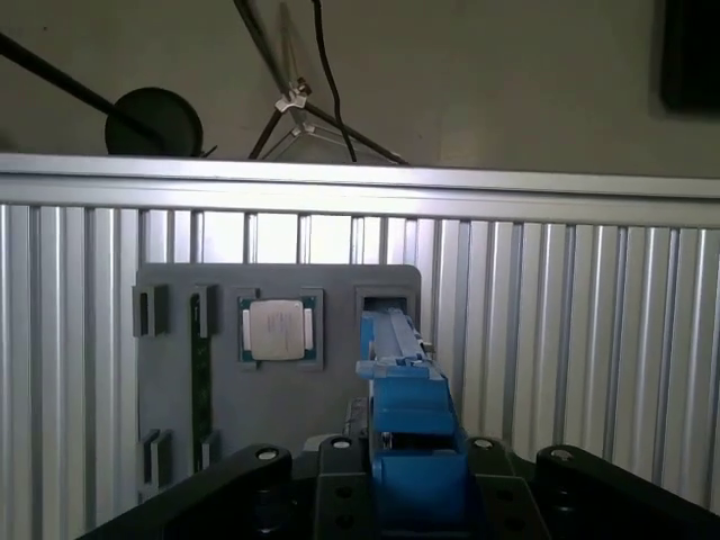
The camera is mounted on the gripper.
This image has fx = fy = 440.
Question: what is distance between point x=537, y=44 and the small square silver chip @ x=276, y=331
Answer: 117.0 cm

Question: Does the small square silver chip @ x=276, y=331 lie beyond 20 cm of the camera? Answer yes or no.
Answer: Yes

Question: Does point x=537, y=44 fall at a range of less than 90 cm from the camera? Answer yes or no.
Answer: No

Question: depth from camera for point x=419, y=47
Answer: 112.9 cm

